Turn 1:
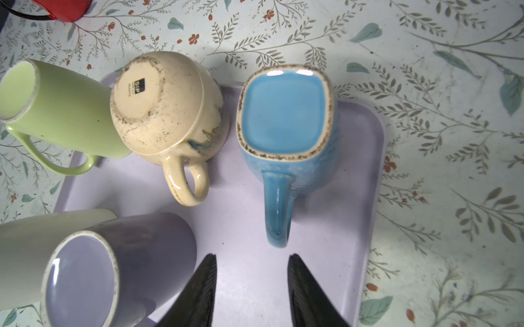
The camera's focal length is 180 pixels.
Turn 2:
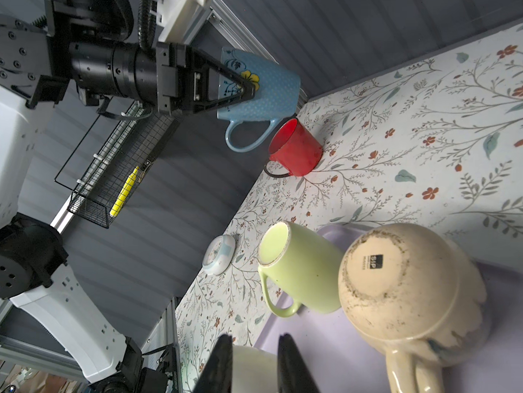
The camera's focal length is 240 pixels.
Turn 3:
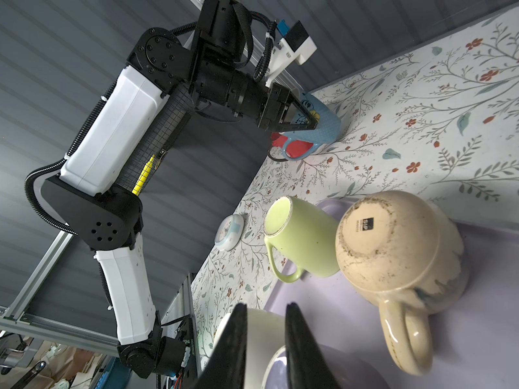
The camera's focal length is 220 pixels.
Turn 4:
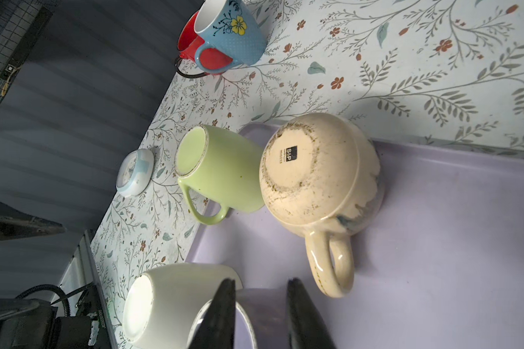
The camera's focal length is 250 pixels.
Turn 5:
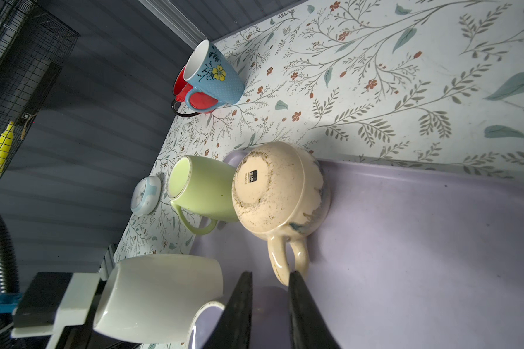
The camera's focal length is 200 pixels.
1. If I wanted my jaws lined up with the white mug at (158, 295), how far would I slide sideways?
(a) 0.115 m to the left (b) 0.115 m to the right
a
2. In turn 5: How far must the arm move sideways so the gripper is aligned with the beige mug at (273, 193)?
0.005 m to the right
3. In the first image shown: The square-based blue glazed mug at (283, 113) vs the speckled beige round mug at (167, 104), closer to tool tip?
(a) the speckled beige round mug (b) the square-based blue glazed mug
b
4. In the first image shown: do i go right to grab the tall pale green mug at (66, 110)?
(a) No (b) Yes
a
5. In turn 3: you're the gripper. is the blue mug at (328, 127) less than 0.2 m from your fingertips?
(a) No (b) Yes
a
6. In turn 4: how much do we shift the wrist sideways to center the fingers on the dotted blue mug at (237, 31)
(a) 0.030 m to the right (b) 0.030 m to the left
b
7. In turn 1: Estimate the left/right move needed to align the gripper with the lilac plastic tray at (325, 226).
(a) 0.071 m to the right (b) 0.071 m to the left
a
